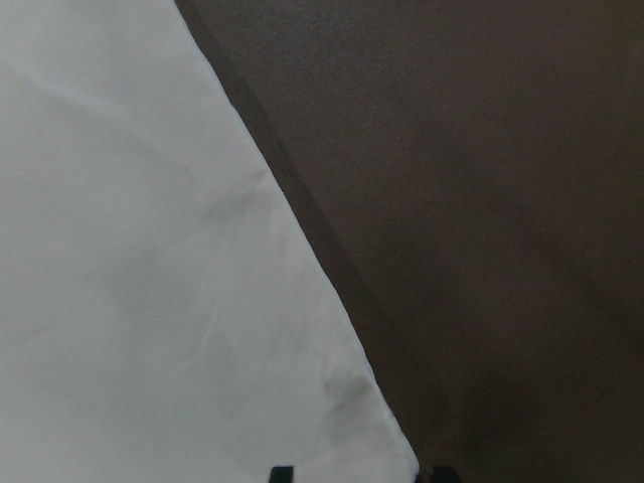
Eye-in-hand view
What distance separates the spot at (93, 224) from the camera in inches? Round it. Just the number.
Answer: 8
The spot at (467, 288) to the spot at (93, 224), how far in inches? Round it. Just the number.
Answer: 6
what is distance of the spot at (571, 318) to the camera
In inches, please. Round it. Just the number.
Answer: 7
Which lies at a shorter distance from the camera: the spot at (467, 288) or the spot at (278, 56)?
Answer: spot at (467, 288)
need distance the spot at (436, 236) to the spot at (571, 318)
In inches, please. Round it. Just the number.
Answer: 2
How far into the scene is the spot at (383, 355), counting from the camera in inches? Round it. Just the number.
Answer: 7
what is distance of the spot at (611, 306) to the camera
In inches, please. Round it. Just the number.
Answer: 7
